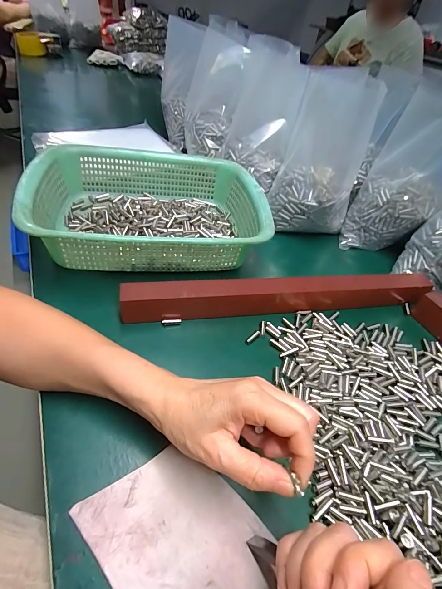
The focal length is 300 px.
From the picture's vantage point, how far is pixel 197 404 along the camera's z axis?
8.03 inches

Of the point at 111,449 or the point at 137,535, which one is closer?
the point at 137,535

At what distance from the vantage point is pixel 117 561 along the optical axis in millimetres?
194

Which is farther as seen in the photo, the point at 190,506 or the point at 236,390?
the point at 190,506

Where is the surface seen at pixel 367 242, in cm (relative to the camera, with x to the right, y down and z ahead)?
(24.3, -8.7, 50.1)

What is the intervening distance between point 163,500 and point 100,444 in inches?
2.64

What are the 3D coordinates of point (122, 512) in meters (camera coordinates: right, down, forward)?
(-0.069, 0.153, 0.212)

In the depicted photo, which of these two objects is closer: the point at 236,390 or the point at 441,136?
the point at 236,390

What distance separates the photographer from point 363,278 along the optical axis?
389 millimetres

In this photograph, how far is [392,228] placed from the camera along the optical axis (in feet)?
1.539

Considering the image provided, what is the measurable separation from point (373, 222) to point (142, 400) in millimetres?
440

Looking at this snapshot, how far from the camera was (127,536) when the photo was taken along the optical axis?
20.4cm

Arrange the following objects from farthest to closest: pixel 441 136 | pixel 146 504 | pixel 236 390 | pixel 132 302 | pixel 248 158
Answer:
pixel 248 158 → pixel 441 136 → pixel 132 302 → pixel 146 504 → pixel 236 390

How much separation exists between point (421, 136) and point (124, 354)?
18.66 inches

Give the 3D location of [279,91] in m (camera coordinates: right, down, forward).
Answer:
(0.092, -0.317, 0.472)

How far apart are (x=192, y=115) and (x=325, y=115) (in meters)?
0.257

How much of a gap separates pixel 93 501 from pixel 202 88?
68.5 cm

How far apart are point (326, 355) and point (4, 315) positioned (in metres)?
0.315

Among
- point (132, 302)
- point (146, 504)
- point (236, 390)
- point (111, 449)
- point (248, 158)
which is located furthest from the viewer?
point (248, 158)

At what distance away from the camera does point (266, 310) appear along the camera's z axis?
36.8cm

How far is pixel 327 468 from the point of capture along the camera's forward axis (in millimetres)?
250

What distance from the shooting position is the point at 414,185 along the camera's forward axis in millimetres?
473

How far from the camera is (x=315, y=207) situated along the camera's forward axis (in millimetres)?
459
